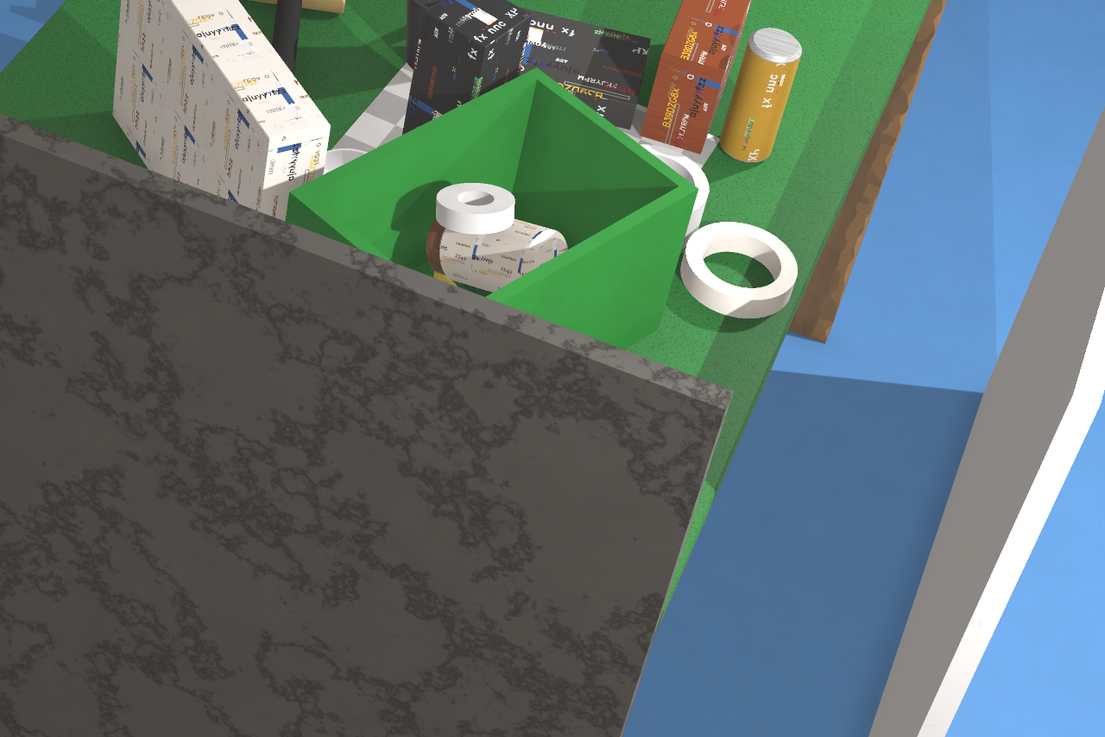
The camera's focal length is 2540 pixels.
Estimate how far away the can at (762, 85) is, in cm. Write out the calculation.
True size ≈ 13.9 cm
Opposite edges: (739, 161), (780, 29)
Size in the image = √((780 - 739)² + (161 - 29)²) = 138 px
Distance from the camera = focal length × true size / size in the image = 2540 × 13.9 / 138 = 255.8 cm
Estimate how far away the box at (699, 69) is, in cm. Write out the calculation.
True size ≈ 6.8 cm
Opposite edges: (660, 57), (727, 78)
Size in the image = √((727 - 660)² + (78 - 57)²) = 70 px
Distance from the camera = focal length × true size / size in the image = 2540 × 6.8 / 70 = 246.7 cm
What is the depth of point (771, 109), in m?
2.478
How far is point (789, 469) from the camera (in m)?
3.214
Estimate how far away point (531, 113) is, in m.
2.311
